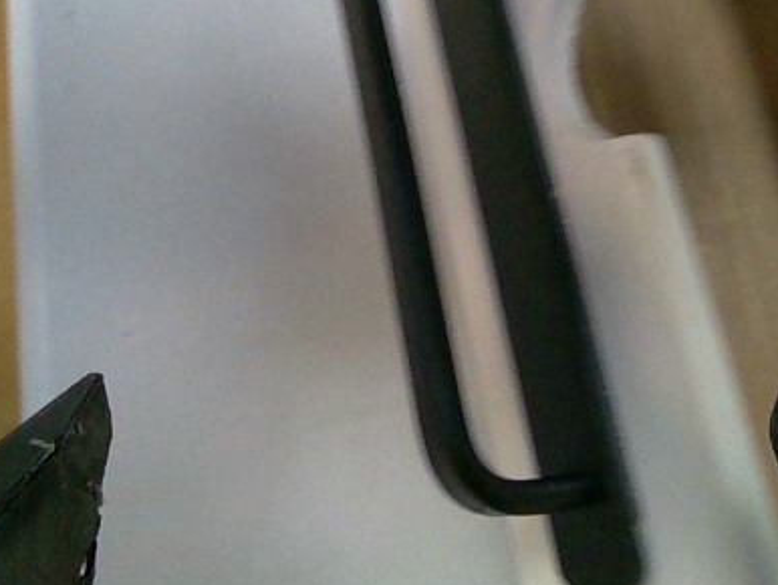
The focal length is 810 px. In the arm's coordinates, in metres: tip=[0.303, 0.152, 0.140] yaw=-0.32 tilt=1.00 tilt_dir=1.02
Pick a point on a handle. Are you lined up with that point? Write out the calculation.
Handle: pixel (555, 358)
Going straight down, the gripper lands at: (174, 519)
Offset right in the image: about 0.055 m
Offset up in the image: about 0.025 m
Image right, in the arm's axes = (cos(yaw), sin(yaw)) = (cos(-0.32), sin(-0.32)) = (0.949, -0.315)
Image up, in the arm's axes = (-sin(yaw), cos(yaw)) = (0.315, 0.949)
Move = offset right * image right + offset up * image up = 0.055 * (0.949, -0.315) + 0.025 * (0.315, 0.949) = (0.060, 0.006) m
Target = tip + move = (0.303, 0.152) + (0.060, 0.006) = (0.363, 0.158) m
Length of the move = sqrt(0.060^2 + 0.006^2) = 0.060 m
Lined up (within 0.02 m)? 0.060 >= 0.02, so no
